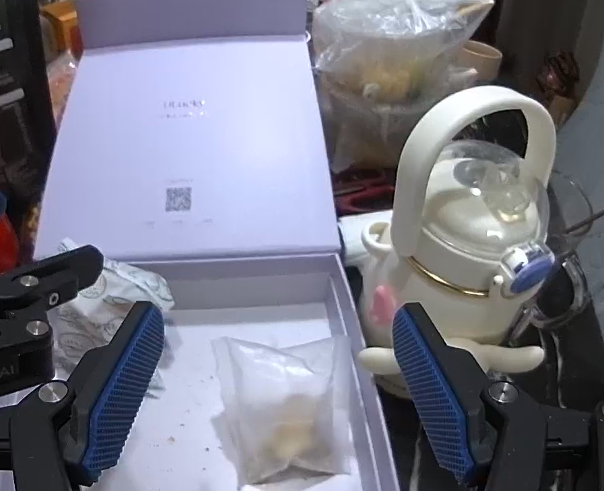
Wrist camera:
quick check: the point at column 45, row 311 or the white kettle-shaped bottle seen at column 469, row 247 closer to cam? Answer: the point at column 45, row 311
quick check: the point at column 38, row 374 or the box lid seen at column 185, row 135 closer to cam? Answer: the point at column 38, row 374
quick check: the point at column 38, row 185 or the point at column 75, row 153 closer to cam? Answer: the point at column 75, row 153
